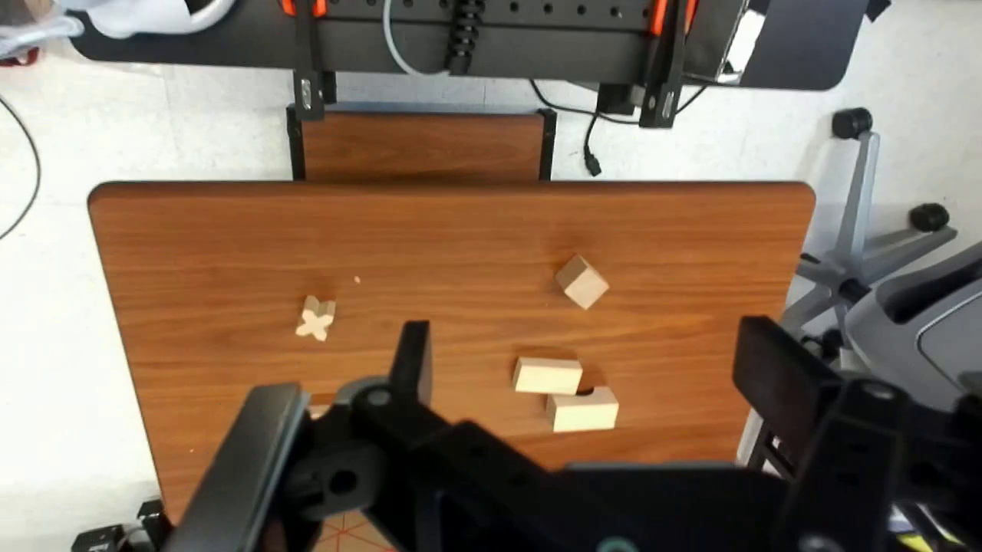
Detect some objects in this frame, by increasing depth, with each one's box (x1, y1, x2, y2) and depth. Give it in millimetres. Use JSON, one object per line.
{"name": "wooden x-shaped block", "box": [296, 296, 336, 341], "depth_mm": 450}
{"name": "wooden cube", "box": [555, 255, 609, 310], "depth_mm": 472}
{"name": "rectangular wooden block", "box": [512, 357, 583, 395], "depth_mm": 524}
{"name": "rectangular wooden block", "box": [547, 387, 619, 432], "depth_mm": 541}
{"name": "gray office chair", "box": [845, 243, 982, 411], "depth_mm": 818}
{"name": "gray office chair", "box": [781, 108, 957, 337], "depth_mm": 1279}

